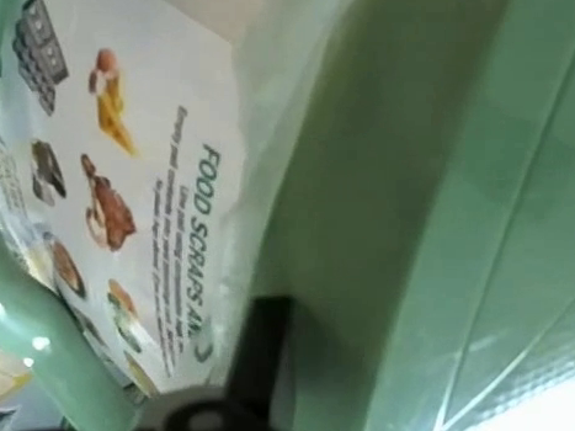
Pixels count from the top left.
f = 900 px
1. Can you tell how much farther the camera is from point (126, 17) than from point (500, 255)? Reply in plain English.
The distance from the camera to point (126, 17) minus the distance to point (500, 255) comes out to 4.0 centimetres.
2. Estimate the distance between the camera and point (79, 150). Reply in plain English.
From the viewpoint of this photo, point (79, 150) is 20.8 centimetres away.
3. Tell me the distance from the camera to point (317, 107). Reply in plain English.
Looking through the camera, point (317, 107) is about 14.6 centimetres away.
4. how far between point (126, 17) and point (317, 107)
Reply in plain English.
The distance of point (126, 17) from point (317, 107) is about 5.8 centimetres.
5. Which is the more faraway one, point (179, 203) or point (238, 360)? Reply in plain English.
Of the pair point (179, 203) and point (238, 360), the one farther out is point (179, 203).
